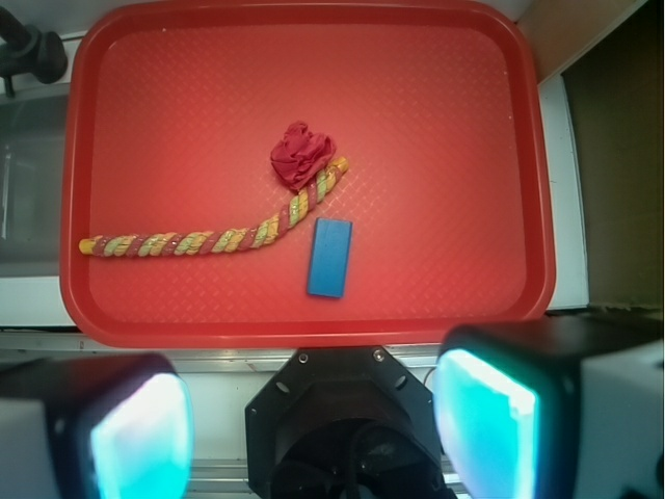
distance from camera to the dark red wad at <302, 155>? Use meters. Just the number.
0.255
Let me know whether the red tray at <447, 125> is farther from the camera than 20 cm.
Yes.
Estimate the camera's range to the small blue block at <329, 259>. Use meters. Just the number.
0.269
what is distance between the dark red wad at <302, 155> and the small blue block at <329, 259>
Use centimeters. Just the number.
8.1
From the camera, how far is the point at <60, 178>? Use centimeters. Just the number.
28.4
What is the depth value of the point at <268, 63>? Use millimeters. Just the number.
287
